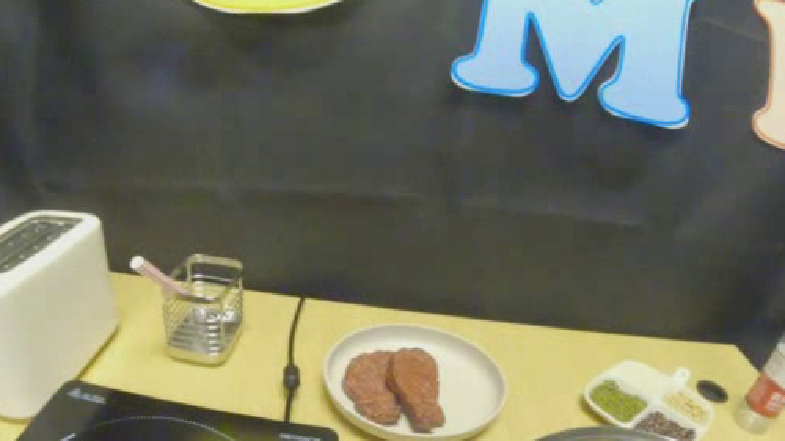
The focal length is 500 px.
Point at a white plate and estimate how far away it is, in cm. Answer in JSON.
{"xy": [473, 380], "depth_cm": 60.7}
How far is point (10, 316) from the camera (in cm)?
38.9
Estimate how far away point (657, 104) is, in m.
0.62
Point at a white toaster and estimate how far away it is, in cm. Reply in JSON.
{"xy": [19, 294], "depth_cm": 39.9}
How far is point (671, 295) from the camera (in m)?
0.77
